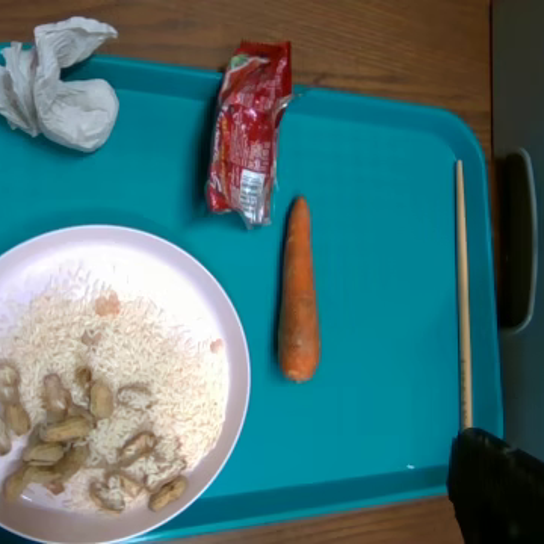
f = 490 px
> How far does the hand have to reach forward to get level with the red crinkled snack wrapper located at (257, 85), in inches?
11.4 inches
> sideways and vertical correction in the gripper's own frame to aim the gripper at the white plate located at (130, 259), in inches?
left: 2.1 inches, down: 2.2 inches
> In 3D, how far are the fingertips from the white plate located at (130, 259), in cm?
22.5 centimetres
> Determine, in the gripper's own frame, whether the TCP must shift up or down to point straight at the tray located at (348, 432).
down
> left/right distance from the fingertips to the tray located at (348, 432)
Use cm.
right: 9.7 centimetres
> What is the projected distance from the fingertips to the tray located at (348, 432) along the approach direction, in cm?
20.3 centimetres
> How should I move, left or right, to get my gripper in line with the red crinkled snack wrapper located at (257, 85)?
right
